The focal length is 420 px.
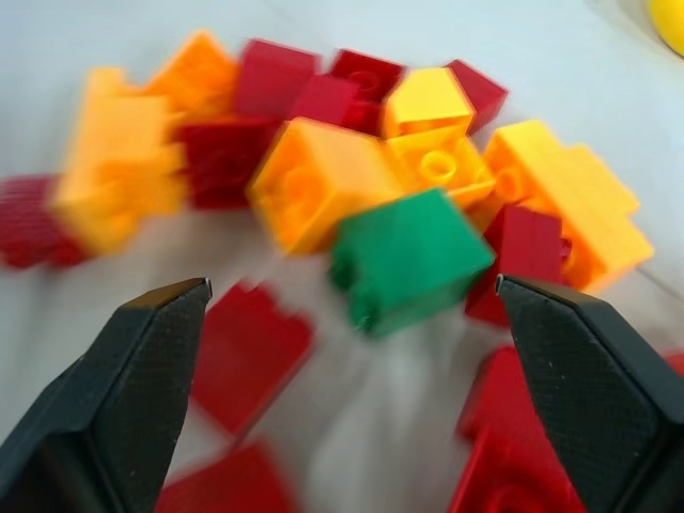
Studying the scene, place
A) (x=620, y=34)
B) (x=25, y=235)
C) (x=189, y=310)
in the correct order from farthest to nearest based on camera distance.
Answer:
1. (x=620, y=34)
2. (x=25, y=235)
3. (x=189, y=310)

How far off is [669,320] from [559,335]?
115mm

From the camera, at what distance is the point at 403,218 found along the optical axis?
5.20 inches

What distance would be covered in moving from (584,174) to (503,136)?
0.107ft

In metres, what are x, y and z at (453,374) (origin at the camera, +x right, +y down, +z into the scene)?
(0.038, 0.038, 0.136)

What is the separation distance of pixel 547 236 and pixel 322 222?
0.07m

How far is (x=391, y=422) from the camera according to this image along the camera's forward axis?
129 millimetres

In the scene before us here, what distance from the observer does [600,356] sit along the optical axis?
66 millimetres

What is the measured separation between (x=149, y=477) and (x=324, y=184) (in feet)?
0.27

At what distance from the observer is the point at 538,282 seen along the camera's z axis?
0.311 feet

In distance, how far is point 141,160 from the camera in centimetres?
12.5

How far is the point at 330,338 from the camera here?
5.56 inches

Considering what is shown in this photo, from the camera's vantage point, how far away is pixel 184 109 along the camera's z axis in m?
0.15

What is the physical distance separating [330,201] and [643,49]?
25.6 centimetres

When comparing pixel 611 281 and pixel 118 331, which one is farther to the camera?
pixel 611 281

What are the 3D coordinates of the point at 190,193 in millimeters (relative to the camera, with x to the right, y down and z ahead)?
(-50, -22, 146)

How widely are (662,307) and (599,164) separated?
0.06 metres

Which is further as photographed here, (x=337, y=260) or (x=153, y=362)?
(x=337, y=260)

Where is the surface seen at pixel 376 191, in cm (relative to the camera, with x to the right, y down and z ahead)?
(1.2, -2.0, 13.0)

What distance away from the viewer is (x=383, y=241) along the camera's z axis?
0.13m

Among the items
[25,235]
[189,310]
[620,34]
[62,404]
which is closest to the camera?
[62,404]

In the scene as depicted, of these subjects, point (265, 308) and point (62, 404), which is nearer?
point (62, 404)

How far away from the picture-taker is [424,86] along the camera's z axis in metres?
0.17
